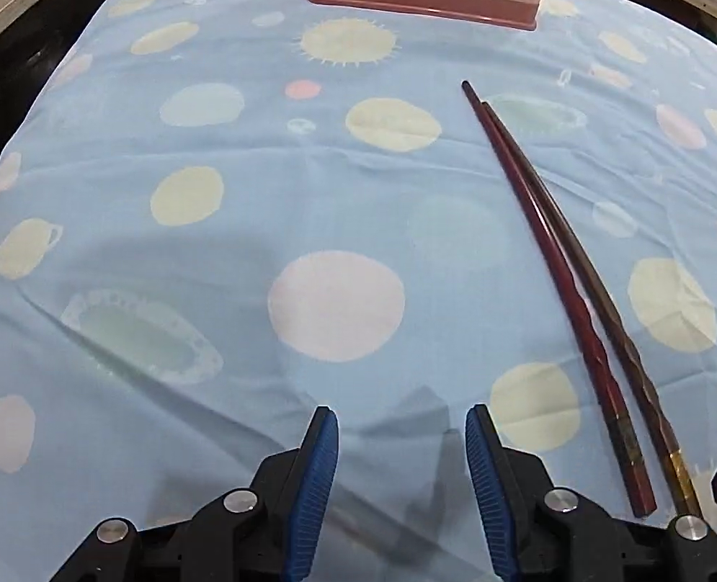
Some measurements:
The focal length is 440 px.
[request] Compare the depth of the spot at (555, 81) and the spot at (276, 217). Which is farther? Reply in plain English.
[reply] Comparing how far the spot at (555, 81) and the spot at (276, 217) are from the camera, the farther is the spot at (555, 81).
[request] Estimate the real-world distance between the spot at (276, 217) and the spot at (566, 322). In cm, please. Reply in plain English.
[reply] The segment joining the spot at (276, 217) and the spot at (566, 322) has a length of 12.5 cm.
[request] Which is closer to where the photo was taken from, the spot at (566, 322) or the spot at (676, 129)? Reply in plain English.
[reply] Of the two, the spot at (566, 322) and the spot at (676, 129), the one nearest the camera is the spot at (566, 322).
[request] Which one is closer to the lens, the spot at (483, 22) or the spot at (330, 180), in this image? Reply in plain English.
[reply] In the depth comparison of the spot at (483, 22) and the spot at (330, 180), the closer one is the spot at (330, 180).
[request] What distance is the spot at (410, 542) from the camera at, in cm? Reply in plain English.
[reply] The distance between the lens and the spot at (410, 542) is 11.9 cm.
